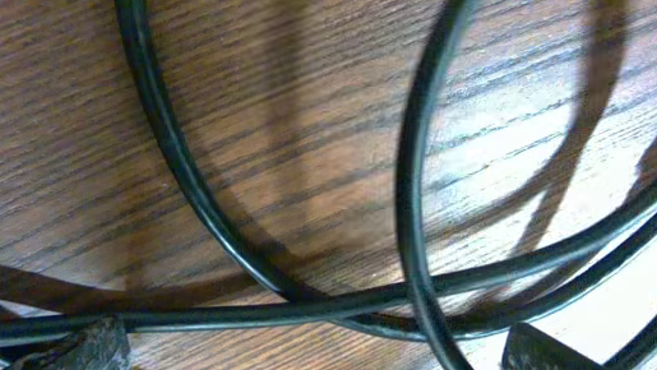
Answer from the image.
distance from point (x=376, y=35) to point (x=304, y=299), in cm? 7 centimetres
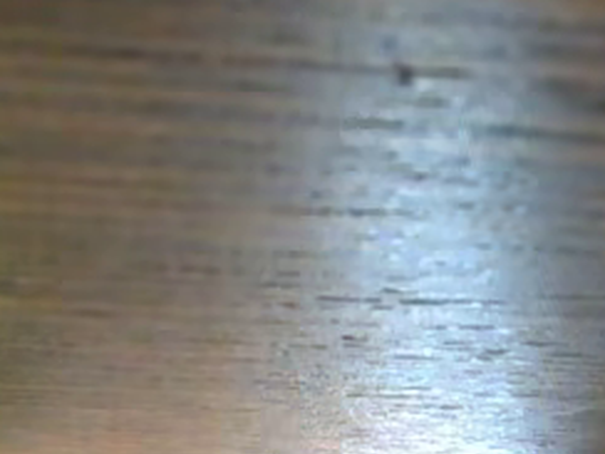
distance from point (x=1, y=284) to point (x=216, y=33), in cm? 3 centimetres
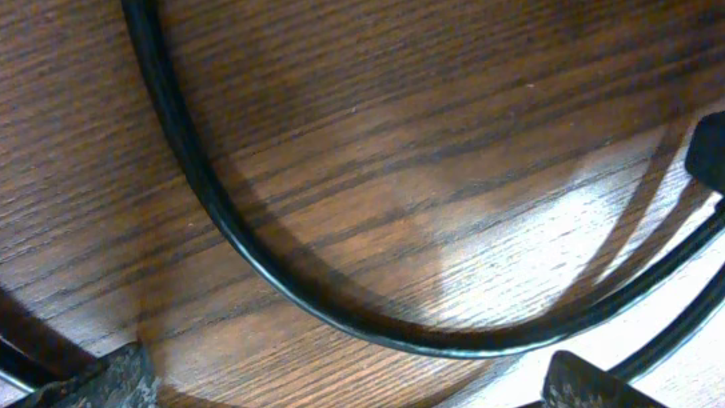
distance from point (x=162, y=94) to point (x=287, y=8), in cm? 3 centimetres
